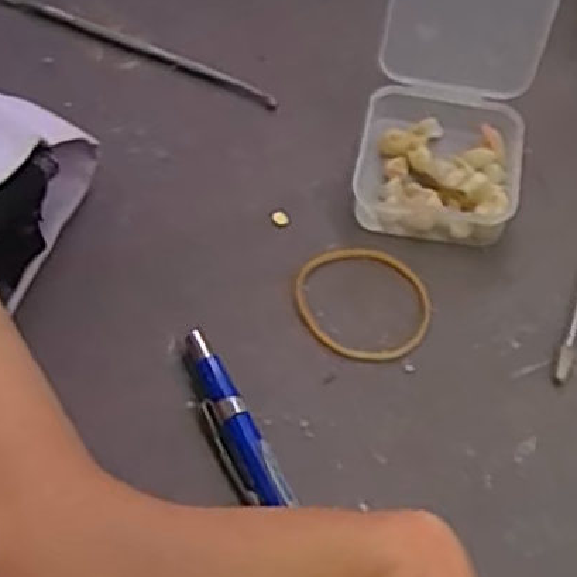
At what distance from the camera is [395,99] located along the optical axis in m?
0.33

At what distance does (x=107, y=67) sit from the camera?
364mm

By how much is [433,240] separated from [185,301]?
0.09m

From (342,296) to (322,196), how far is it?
0.131 feet

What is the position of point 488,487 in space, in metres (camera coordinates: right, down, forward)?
(0.058, 0.057, 0.263)

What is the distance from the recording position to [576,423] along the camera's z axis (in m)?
0.27

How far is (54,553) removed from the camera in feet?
0.58

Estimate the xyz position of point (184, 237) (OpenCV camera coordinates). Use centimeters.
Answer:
(-3.6, -1.8, 31.2)

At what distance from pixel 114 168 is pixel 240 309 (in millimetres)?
79

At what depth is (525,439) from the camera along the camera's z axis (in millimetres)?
271

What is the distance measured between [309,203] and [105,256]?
73 millimetres

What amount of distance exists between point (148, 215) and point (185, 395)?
73mm

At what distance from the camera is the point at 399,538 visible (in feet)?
0.53

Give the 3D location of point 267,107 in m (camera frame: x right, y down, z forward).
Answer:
(-0.008, -0.071, 0.347)

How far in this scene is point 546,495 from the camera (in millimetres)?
261

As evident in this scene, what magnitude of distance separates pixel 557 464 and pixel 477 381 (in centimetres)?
3.4

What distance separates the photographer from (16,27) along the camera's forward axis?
38.0 centimetres

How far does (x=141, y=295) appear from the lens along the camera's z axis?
0.984ft

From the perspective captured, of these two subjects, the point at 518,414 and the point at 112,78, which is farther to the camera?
the point at 112,78
